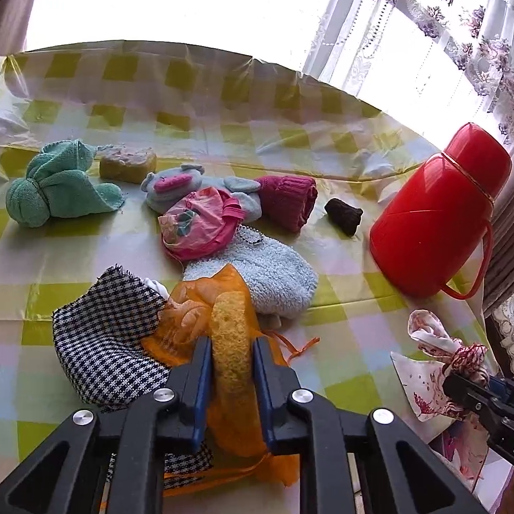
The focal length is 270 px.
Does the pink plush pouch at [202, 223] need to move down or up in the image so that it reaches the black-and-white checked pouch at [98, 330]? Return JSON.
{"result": "down"}
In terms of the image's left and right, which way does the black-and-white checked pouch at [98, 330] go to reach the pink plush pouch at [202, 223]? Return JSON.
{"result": "right"}
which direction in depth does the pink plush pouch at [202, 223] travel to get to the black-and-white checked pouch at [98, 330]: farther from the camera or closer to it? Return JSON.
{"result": "closer"}
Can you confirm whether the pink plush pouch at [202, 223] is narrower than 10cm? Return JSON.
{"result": true}
